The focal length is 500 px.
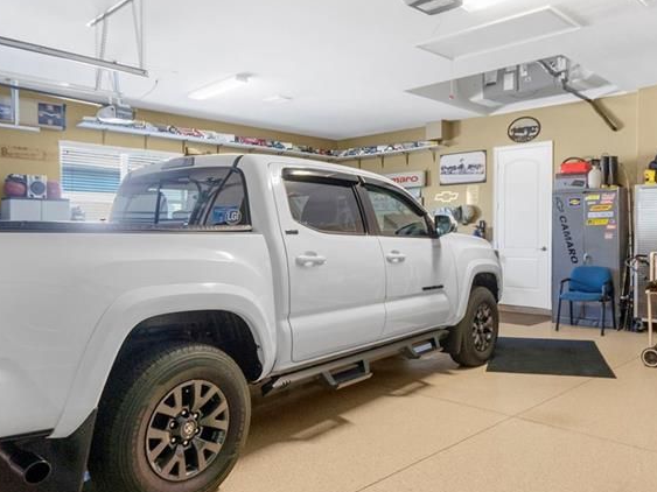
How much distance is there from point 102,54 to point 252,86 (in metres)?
1.94

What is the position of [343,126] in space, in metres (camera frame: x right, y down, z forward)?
(0.35, -2.21, 9.26)

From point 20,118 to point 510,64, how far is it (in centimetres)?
606

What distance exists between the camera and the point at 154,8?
4.43 meters

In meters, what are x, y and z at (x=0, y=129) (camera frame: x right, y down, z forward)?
(-3.99, -1.46, 6.84)

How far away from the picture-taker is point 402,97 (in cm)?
718

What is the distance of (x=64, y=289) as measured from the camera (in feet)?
6.36

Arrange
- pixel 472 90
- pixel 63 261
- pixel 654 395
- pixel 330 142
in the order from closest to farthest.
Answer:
pixel 63 261
pixel 654 395
pixel 472 90
pixel 330 142

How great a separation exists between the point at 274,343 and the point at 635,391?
2963 millimetres

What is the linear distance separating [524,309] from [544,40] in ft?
14.7

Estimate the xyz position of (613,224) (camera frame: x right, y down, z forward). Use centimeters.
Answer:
(381, -29, 624)

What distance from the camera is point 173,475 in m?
2.32

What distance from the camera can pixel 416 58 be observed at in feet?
18.0

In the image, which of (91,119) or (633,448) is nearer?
(633,448)

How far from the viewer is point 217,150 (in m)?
8.98

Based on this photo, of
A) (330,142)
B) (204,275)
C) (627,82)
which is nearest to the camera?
(204,275)

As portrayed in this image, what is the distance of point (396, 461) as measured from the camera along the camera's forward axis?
273cm

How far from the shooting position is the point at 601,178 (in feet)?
20.9

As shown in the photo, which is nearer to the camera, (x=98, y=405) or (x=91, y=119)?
(x=98, y=405)

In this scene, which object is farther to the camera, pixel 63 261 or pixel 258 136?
pixel 258 136

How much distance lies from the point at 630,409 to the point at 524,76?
15.3 feet

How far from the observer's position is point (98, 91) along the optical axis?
5.60 m

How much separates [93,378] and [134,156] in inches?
263
